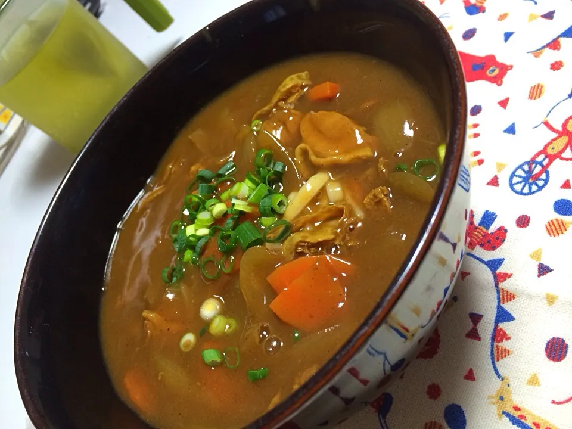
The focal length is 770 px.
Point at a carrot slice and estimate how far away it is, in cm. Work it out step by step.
Position in the image: (311, 300)
Edges: (282, 320), (339, 279)
Apparent size = √((339 − 282)² + (320 − 279)²) = 70 px
True size ≈ 2.3 cm
Depth = focal length × true size ÷ apparent size = 770 × 2.3 ÷ 70 = 25.3 cm
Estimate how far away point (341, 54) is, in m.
0.31
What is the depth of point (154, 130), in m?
0.32
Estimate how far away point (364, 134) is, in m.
0.28
